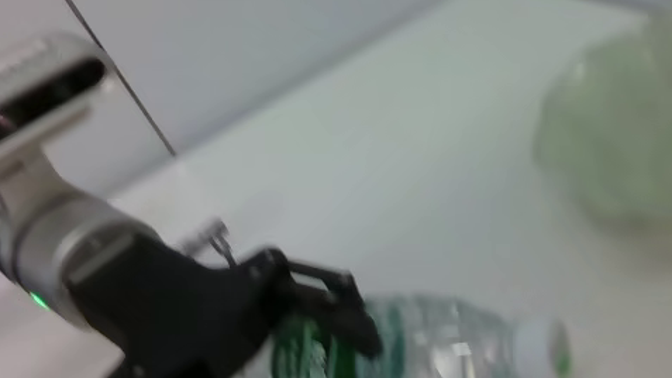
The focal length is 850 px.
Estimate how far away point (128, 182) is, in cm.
87.0
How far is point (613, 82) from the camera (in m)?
0.578
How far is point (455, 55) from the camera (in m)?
0.819
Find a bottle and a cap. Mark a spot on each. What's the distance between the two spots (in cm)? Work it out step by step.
Bottle: at (452, 357), depth ≈ 41.2 cm
Cap: at (543, 361), depth ≈ 39.2 cm
Difference in the image plane ≈ 4.1 cm
Depth difference = 41.2 - 39.2 = 2.0 cm
Distance = √(difference in the image plane² + depth difference²) = √(4.1² + 2.0²) = 4.6 cm
